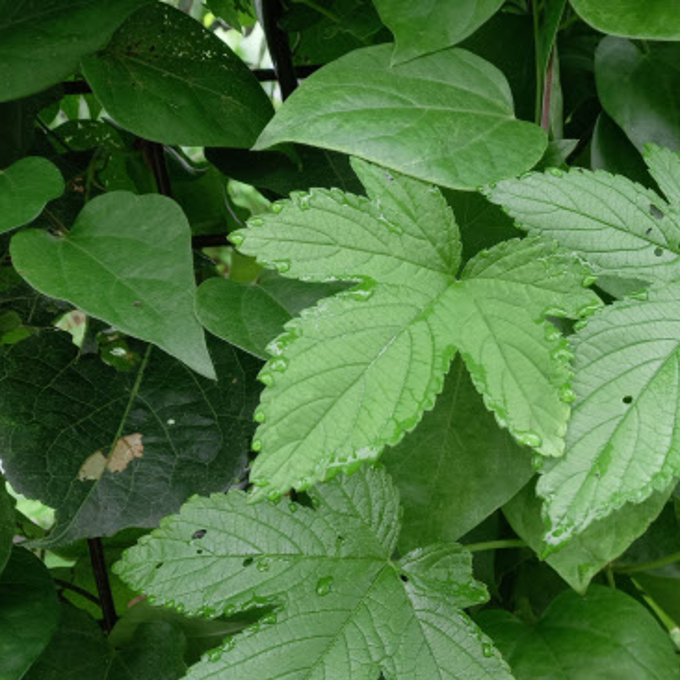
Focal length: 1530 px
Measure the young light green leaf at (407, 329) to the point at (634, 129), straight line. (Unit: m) Approx. 0.122 m
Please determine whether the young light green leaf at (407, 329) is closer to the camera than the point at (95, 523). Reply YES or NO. YES
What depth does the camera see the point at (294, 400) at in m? Approx. 0.364 m
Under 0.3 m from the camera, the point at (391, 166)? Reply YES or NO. NO
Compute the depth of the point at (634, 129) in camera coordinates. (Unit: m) Approx. 0.460 m
